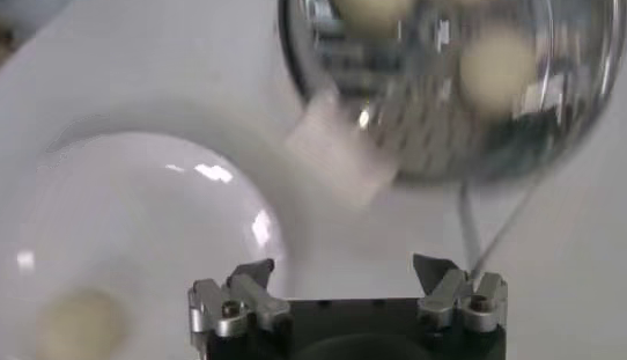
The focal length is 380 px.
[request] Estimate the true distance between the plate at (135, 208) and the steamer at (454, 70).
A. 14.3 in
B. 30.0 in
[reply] A.
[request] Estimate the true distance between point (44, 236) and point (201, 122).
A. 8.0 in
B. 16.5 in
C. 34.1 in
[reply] A.
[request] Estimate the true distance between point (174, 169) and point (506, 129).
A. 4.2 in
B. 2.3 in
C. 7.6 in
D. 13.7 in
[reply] D.
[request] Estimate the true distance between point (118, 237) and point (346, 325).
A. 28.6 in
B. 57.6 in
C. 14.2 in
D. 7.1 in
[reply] C.
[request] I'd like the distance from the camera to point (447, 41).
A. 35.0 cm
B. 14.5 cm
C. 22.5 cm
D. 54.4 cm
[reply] A.
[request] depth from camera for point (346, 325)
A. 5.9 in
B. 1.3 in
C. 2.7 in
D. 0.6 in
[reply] A.
